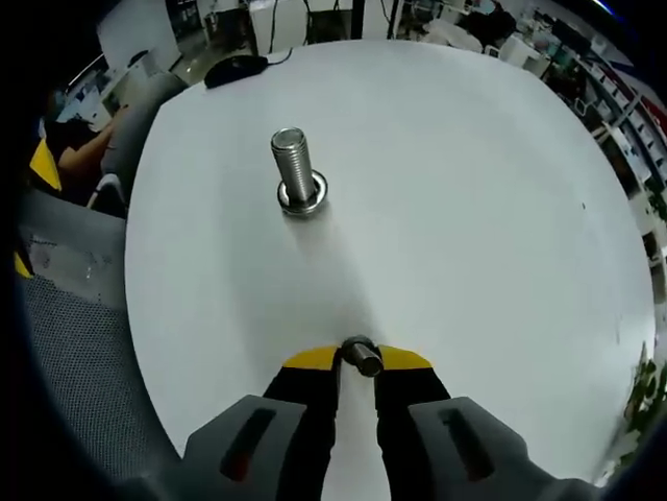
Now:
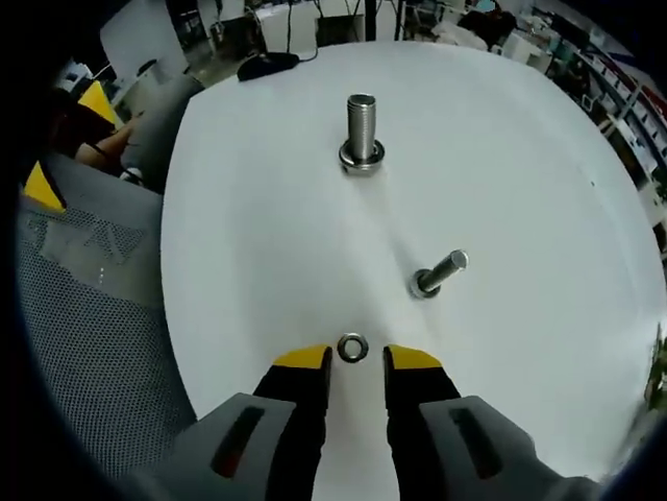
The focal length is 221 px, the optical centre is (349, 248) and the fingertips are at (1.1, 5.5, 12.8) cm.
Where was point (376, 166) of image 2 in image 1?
[320, 205]
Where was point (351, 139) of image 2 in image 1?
[285, 181]
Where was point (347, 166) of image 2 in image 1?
[286, 209]
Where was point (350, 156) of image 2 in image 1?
[288, 197]
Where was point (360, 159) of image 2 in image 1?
[299, 200]
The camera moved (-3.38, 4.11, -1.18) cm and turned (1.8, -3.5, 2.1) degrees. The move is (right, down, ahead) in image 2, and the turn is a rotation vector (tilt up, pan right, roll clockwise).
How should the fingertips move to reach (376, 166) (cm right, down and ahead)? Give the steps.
Match in image 1: (320, 205)
Lens distortion: too large to triangulate
Depth by eye ≈ 16.2 cm
Right of the camera ≈ 2.1 cm
Down from the camera ≈ -6.4 cm
Offset = (right, down, depth) - fingertips = (2.1, -6.4, 16.2) - (1.1, 5.5, 12.8) = (1.0, -11.9, 3.4) cm
Would closing now pinch that exact spot? no
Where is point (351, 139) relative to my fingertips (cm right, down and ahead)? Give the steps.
Match in image 1: (285, 181)
Lens distortion: too large to triangulate
Depth by eye ≈ 14.5 cm
Right of the camera ≈ 0.2 cm
Down from the camera ≈ -7.9 cm
Offset = (right, down, depth) - fingertips = (0.2, -7.9, 14.5) - (1.1, 5.5, 12.8) = (-0.9, -13.4, 1.7) cm
Would closing now pinch that exact spot? no
